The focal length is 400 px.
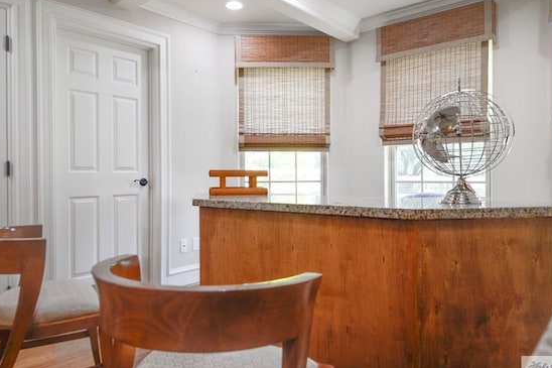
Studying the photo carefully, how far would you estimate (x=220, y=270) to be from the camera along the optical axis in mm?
1887

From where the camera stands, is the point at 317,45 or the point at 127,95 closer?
the point at 127,95

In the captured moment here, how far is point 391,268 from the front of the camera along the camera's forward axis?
1.34 m

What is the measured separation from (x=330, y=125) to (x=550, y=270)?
273cm

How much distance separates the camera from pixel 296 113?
389 centimetres

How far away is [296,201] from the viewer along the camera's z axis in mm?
1662

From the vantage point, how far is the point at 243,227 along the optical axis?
5.84 feet

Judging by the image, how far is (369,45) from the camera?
3.76 meters

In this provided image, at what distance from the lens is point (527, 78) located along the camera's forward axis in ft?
9.61

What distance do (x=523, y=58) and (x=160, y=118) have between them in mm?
2826

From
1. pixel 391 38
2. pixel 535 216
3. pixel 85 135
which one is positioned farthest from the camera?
pixel 391 38

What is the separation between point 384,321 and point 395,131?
8.15ft

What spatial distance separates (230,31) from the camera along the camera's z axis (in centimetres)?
383

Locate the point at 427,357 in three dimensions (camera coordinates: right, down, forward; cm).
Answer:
(49, 56, 131)

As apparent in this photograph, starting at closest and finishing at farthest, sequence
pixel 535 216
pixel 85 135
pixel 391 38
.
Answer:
1. pixel 535 216
2. pixel 85 135
3. pixel 391 38

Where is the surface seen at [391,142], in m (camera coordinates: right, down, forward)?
(1.04, -0.37, 3.61)

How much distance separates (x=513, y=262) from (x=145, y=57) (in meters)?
3.04

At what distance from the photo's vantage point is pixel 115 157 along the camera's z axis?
3125 millimetres

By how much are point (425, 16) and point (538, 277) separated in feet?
8.81

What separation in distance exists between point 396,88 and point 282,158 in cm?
125

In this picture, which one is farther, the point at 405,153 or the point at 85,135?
the point at 405,153

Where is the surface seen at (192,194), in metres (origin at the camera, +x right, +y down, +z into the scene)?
(-0.75, 0.09, 3.61)

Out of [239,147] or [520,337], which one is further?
[239,147]
